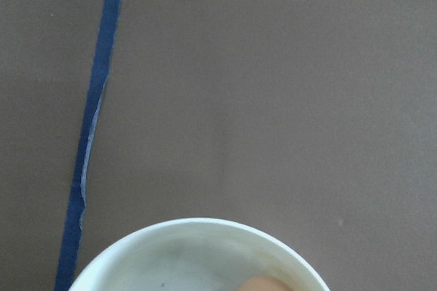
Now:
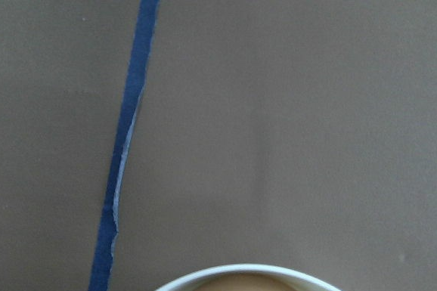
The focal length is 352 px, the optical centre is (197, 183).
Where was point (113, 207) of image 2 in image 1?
[81, 184]
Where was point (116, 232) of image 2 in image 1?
[84, 207]
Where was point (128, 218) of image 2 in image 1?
[95, 194]
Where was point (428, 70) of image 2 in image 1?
[359, 58]
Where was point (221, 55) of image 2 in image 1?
[178, 46]
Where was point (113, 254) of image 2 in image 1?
[81, 227]
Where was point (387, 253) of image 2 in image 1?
[328, 219]
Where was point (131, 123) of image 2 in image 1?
[97, 108]
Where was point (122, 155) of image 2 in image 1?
[88, 137]
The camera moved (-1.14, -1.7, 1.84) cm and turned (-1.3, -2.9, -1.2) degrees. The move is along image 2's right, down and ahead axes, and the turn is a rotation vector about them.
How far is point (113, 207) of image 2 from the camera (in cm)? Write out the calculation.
Same point in image 1: (81, 184)
Lens distortion: small
Corrected for the turn = (81, 184) rotated by (1.3, 2.9, 1.2) degrees = (101, 174)
Parallax in y = 174 − 207 = -33 px
Pixels from centre = 174 − 183 = -9 px
Depth = (focal length × move down − pixels from centre × move ahead) ÷ parallax = (352 × (-1.7) − (-9) × 1.84) ÷ (-33) = (-598.4 − (-16.56)) ÷ (-33) = -581.84 ÷ (-33) = 17.6 cm
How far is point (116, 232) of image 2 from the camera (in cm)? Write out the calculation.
Same point in image 1: (84, 207)
Lens distortion: small
Corrected for the turn = (84, 207) rotated by (1.3, 2.9, 1.2) degrees = (103, 197)
Parallax in y = 197 − 232 = -35 px
Pixels from centre = 197 − 183 = 14 px
Depth = (focal length × move down − pixels from centre × move ahead) ÷ parallax = (352 × (-1.7) − 14 × 1.84) ÷ (-35) = (-598.4 − 25.76) ÷ (-35) = -624.16 ÷ (-35) = 17.8 cm
